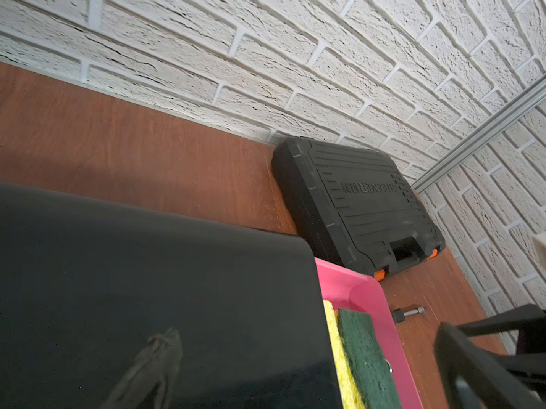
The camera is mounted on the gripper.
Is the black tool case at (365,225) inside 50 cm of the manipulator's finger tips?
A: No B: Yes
B
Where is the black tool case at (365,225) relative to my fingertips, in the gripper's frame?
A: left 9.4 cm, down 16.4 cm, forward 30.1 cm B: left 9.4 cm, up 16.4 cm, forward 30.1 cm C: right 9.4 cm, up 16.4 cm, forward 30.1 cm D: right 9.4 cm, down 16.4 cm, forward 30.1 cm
D
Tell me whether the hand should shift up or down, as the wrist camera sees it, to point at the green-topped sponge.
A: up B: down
B
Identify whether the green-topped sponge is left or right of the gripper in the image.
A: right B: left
A
